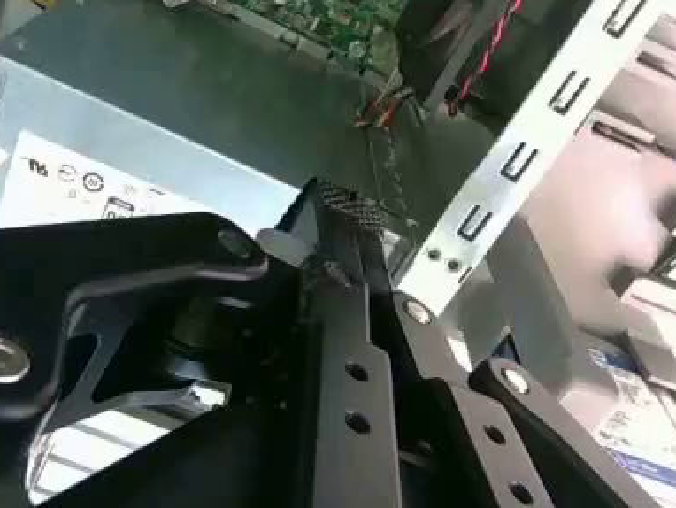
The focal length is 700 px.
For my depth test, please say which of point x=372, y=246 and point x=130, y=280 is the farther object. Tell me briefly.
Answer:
Seen from the camera, of point x=372, y=246 and point x=130, y=280 the further one is point x=372, y=246.
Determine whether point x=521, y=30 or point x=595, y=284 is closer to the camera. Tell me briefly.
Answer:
Checking point x=521, y=30 against point x=595, y=284, the one with less depth is point x=521, y=30.
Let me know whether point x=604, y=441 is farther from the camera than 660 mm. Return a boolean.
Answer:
false
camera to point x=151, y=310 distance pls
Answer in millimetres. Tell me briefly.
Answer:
In this image, the depth of point x=151, y=310 is roughly 102 mm.
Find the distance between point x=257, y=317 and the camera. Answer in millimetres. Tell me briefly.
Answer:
The distance between the lens and point x=257, y=317 is 115 mm.
